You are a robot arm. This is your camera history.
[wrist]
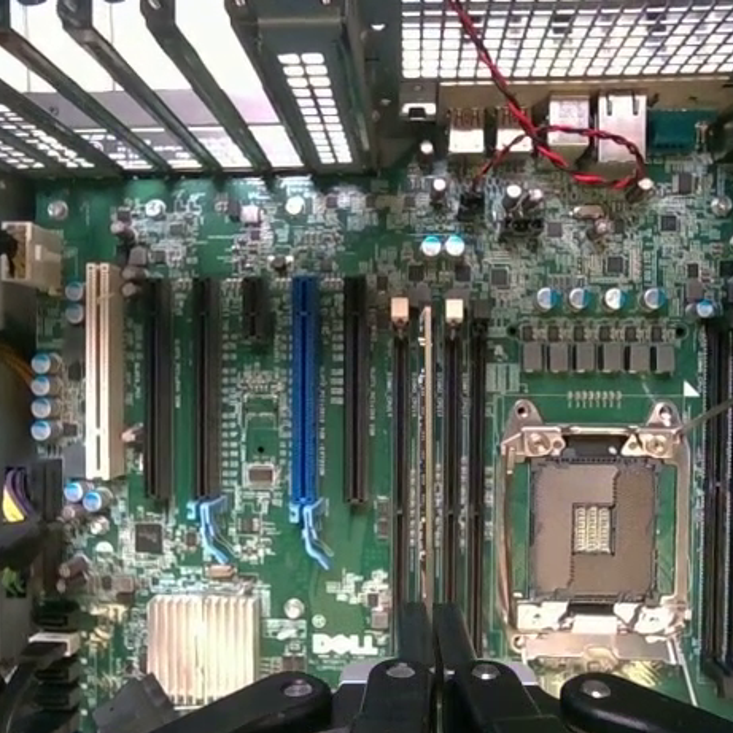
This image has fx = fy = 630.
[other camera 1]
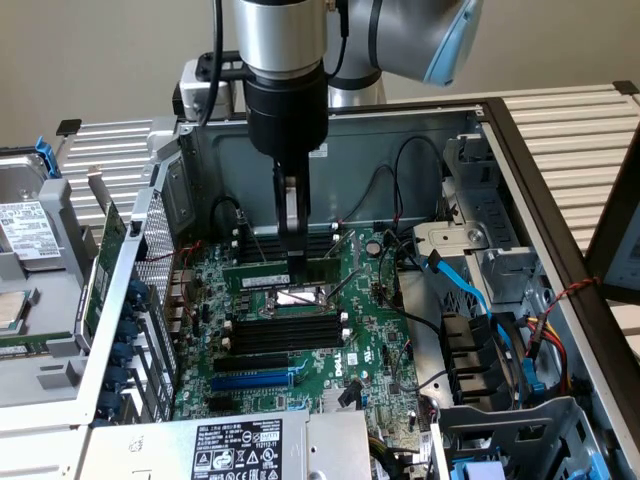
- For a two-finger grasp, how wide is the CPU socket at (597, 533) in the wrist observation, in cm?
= 7.7
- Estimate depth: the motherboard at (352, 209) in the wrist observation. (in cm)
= 25.6
